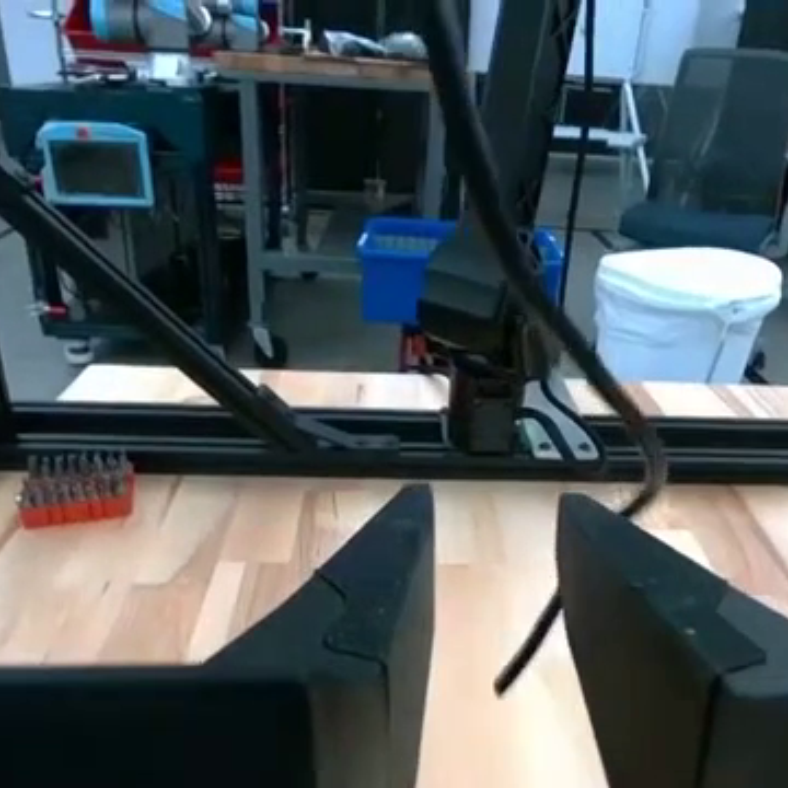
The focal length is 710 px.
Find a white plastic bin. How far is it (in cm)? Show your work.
Location: (684, 298)
Endpoints: (596, 315), (765, 315)
Size in pixels = 765 − 596 = 169 px
Real size ≈ 37.8 cm
Depth = focal length × real size ÷ size in pixels = 710 × 37.8 ÷ 169 = 158.8 cm
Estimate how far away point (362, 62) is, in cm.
201.5
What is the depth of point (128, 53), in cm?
216.6
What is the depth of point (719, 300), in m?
1.540
